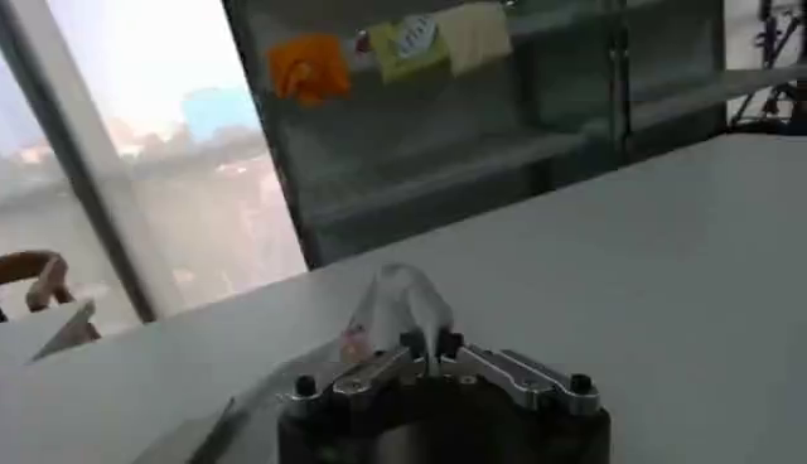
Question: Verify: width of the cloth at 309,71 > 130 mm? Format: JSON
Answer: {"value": true}

